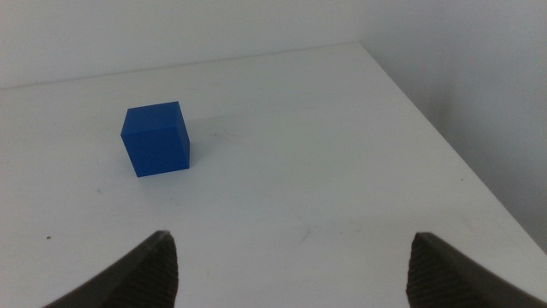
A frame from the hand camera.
- By how much, and which way, is the blue cube near <155, 138> off to the side of the gripper? Roughly is fine. Use a full sentence.
- Relative to the jaws, the side-to-side position of the blue cube near <155, 138> is 12 centimetres to the left.
